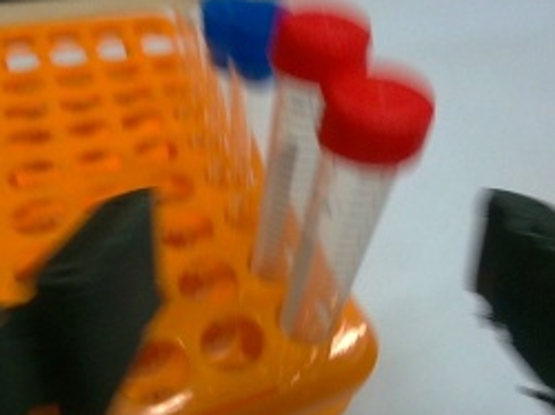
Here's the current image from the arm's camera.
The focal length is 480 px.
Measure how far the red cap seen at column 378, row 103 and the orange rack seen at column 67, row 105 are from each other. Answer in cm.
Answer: approximately 17.2 centimetres
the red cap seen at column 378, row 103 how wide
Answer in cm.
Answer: approximately 1.9 centimetres
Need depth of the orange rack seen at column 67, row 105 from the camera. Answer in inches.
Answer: approximately 8.4 inches
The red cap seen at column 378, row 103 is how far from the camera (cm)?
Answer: approximately 8.5 centimetres
